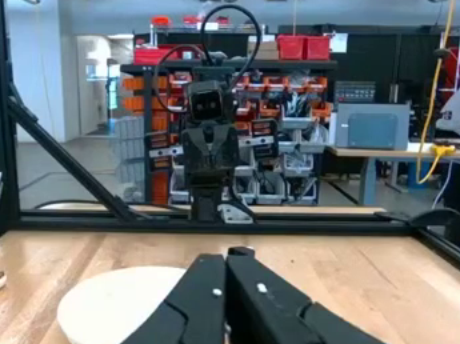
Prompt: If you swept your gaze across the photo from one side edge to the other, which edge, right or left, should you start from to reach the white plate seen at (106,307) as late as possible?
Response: Right.

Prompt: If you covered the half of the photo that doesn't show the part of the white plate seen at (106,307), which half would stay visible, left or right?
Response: Left.

